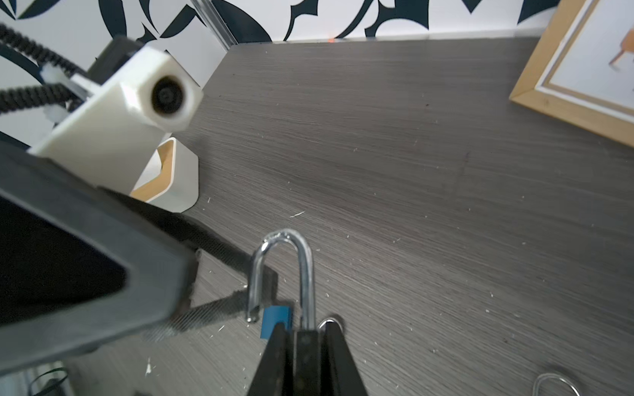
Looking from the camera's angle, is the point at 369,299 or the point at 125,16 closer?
the point at 369,299

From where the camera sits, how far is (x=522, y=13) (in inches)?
14.46

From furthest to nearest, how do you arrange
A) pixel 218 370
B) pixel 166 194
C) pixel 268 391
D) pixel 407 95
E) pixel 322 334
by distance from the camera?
pixel 166 194
pixel 407 95
pixel 218 370
pixel 322 334
pixel 268 391

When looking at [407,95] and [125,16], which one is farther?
[125,16]

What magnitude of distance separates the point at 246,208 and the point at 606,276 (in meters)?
0.406

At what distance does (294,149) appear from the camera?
427 mm

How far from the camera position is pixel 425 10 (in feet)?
1.383

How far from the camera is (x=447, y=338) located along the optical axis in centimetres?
25.1

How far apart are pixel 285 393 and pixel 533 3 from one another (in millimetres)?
509

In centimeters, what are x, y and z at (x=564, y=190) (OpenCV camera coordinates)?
(24.4, -0.7, 26.5)

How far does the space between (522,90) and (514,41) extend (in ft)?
0.346

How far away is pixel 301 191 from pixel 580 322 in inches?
12.16

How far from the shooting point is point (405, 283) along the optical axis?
0.283 meters

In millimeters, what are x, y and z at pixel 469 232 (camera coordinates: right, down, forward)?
(161, 34, 281)

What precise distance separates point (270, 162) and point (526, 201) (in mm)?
344

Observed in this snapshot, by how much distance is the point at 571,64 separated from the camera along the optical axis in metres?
0.265

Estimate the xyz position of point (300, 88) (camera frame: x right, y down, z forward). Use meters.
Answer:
(-0.035, -0.199, 0.488)

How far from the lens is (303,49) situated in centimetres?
53.6

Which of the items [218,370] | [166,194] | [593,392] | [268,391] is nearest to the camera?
[268,391]

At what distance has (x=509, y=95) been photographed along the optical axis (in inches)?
12.23

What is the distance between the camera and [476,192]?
0.966 feet

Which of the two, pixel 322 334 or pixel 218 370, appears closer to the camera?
pixel 322 334

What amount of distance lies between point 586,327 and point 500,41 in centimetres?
33.6
